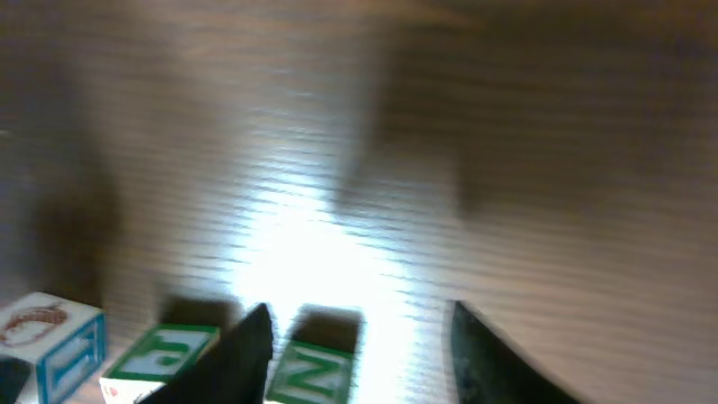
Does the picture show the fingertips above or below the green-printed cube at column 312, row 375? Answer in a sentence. The fingertips appear above the green-printed cube at column 312, row 375 in the picture.
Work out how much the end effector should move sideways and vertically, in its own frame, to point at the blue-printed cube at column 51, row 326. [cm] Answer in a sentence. The alignment correction needed for the blue-printed cube at column 51, row 326 in gripper coordinates is 11.7 centimetres to the left and 3.0 centimetres down.
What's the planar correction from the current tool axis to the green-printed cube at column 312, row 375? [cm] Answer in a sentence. The alignment correction needed for the green-printed cube at column 312, row 375 in gripper coordinates is 1.5 centimetres to the left and 4.0 centimetres down.
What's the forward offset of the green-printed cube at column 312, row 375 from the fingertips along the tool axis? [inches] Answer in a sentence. The axial distance from the jaws to the green-printed cube at column 312, row 375 is 0.8 inches.
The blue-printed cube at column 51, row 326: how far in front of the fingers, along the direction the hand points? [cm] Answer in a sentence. Ignoring sideways offset, the blue-printed cube at column 51, row 326 is ahead of the fingertips along the tool axis by 3.3 centimetres.
